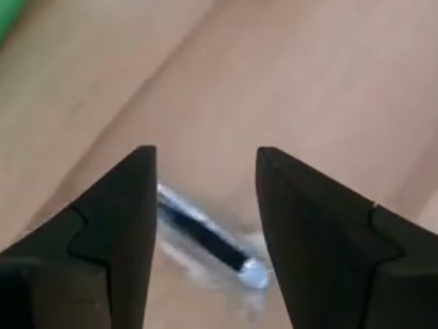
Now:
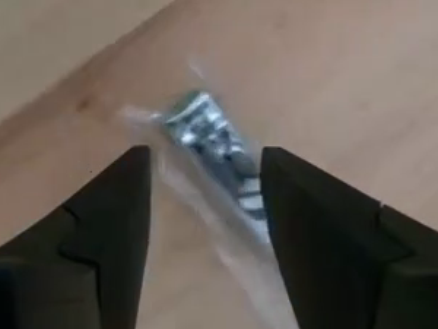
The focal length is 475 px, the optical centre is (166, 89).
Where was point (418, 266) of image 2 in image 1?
on the gripper
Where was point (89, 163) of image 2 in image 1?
hidden
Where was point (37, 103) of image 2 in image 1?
[46, 205]
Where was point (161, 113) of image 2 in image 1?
hidden
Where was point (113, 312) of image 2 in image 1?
on the gripper
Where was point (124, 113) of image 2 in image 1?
hidden
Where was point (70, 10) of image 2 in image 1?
[53, 145]
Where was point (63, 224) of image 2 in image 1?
on the gripper
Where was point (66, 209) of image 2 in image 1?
on the gripper
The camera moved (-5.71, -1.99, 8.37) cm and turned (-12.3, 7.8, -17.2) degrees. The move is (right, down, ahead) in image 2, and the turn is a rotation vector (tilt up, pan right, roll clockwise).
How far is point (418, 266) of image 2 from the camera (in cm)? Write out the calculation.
Same point in image 1: it moves with the camera, so can't triangulate
Depth ≈ 5.5 cm
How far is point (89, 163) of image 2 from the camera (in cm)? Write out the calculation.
Same point in image 1: hidden, so can't triangulate
Depth ≈ 13.8 cm
